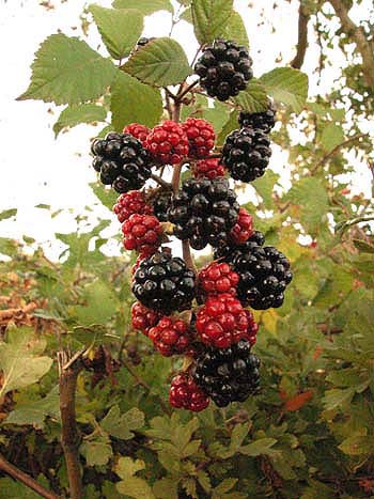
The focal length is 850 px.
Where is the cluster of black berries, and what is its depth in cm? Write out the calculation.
Location: (201, 228)
Edge pixels: (204, 48), (207, 404)
Span in pixels = √((207 - 204)² + (404 - 48)²) = 356 px
Physical span ≈ 11.2 cm
Distance from the camera = focal length × physical span / span in pixels = 850 × 11.2 / 356 = 26.7 cm
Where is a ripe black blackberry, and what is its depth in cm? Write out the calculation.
Location: (259, 273)
Edge pixels: (243, 245), (278, 306)
Span in pixels = √((278 - 243)² + (306 - 245)²) = 70 px
Physical span ≈ 2.3 cm
Distance from the camera = focal length × physical span / span in pixels = 850 × 2.3 / 70 = 27.9 cm
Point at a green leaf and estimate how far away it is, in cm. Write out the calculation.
Location: (68, 72)
Edge pixels: (32, 75), (114, 68)
Span in pixels = √((114 - 32)² + (75 - 68)²) = 82 px
Physical span ≈ 2.7 cm
Distance from the camera = focal length × physical span / span in pixels = 850 × 2.7 / 82 = 28.0 cm
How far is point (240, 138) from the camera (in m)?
0.270
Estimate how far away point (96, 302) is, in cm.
34.4
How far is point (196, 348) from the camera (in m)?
0.277
